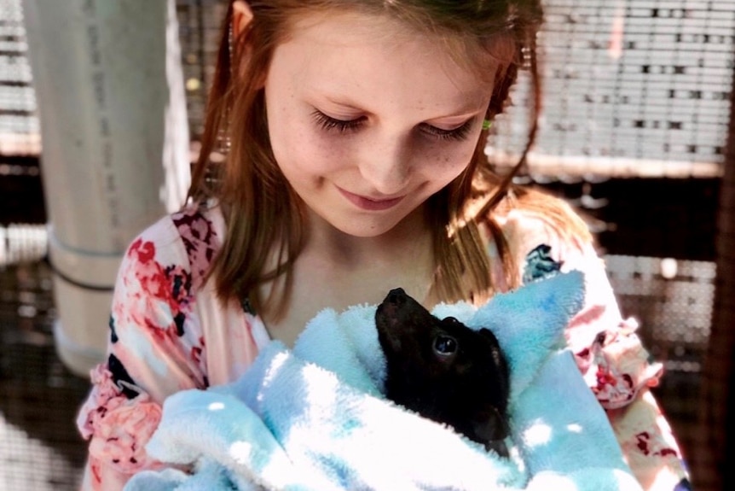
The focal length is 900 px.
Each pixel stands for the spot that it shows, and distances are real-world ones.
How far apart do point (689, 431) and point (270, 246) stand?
112cm

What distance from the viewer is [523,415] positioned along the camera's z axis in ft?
2.03

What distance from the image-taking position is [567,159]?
1478mm

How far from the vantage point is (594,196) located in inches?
56.2

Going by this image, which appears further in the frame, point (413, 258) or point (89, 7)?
point (89, 7)

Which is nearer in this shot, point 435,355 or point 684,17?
point 435,355

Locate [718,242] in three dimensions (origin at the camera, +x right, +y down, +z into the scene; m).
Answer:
(0.51, 0.00, 1.31)

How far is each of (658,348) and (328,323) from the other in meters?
1.20

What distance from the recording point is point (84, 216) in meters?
0.99

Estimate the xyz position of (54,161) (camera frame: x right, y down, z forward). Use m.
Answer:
(-0.35, -0.09, 1.01)

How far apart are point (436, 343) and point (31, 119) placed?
4.16 feet

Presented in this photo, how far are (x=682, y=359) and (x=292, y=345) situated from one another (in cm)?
119

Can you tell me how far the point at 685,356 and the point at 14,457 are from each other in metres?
1.34

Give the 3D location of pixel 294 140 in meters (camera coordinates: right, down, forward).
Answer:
(-0.05, -0.07, 0.62)

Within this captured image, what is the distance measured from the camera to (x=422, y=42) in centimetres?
55

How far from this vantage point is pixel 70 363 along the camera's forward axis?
46.4 inches

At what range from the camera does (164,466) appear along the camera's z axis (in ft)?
2.36

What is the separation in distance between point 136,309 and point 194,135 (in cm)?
48

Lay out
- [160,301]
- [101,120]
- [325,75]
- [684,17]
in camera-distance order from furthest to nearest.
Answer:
1. [684,17]
2. [101,120]
3. [160,301]
4. [325,75]

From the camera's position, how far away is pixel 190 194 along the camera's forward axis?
2.81ft

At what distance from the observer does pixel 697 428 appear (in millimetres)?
1435

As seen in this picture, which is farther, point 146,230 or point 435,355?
point 146,230

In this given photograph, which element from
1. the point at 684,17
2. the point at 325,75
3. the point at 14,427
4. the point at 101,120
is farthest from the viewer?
the point at 14,427
